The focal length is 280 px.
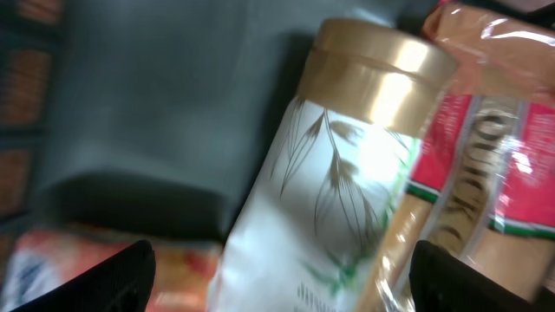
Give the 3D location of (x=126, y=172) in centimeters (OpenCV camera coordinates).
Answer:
(-7.1, 0.8, 13.0)

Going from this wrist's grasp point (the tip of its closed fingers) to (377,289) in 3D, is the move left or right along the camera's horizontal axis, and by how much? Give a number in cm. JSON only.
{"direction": "right", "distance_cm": 4.2}

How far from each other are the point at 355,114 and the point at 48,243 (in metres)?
0.125

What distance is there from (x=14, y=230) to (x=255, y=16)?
12.9 cm

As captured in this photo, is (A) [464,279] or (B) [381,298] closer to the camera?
(A) [464,279]

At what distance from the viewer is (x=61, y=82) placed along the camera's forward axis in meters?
0.106

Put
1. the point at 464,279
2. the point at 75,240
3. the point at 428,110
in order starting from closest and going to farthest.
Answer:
1. the point at 464,279
2. the point at 428,110
3. the point at 75,240

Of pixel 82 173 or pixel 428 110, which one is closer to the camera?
pixel 428 110

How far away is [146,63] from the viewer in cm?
12.0

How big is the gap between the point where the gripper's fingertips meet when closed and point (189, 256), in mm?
44

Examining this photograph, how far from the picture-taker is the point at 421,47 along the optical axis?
0.265 feet

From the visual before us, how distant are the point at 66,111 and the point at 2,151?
2.5cm

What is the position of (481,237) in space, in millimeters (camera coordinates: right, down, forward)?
(74, 30, 102)

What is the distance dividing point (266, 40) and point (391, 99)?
6.3cm

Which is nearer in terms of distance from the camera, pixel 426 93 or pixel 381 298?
pixel 426 93

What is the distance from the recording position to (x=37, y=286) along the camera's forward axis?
10.6 cm

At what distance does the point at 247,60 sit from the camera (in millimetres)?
123

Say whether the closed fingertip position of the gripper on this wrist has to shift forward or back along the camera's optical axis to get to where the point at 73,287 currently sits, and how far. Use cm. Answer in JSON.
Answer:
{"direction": "back", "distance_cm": 3.3}

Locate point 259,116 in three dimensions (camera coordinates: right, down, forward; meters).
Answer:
(-0.009, -0.018, 0.128)

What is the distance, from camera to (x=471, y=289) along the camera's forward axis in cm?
6.4

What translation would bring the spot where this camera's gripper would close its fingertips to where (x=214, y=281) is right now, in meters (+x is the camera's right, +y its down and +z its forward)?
(-0.026, 0.019, 0.022)

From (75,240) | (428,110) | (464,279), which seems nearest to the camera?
(464,279)

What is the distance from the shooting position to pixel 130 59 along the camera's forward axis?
4.67 inches

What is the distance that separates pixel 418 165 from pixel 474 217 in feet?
0.087

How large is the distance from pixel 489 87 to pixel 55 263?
6.76 inches

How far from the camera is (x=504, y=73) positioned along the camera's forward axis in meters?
0.097

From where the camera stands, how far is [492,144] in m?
0.096
